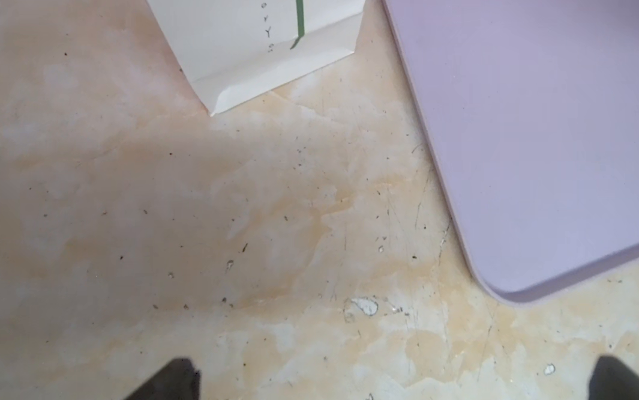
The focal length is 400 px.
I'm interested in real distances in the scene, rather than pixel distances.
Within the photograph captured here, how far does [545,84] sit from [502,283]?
149 mm

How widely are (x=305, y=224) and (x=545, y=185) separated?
172mm

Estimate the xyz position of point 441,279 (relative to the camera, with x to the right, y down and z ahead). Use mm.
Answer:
(79, 48, 258)

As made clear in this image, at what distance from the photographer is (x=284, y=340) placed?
0.249 meters

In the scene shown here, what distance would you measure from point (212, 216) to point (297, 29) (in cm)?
11.5

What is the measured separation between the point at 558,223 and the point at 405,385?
5.73 inches

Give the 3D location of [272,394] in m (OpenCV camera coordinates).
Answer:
(-0.023, 0.099, 0.244)

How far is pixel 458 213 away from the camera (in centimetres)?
25.6

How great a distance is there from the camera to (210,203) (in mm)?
262

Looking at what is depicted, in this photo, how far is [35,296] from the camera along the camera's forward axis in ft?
0.820

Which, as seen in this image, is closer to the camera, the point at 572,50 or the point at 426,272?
the point at 426,272

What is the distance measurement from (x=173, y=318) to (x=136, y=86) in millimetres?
135

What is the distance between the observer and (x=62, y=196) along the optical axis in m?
0.260

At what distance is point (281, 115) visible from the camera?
27.4 centimetres

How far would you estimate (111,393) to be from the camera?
0.242 metres

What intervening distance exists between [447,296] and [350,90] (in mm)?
145

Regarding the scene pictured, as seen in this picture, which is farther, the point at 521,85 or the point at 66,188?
the point at 521,85

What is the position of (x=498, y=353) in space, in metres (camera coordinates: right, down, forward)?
(0.114, 0.090, 0.251)

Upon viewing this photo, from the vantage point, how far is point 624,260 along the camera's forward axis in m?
0.255

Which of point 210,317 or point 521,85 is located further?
point 521,85

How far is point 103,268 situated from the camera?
0.832 feet
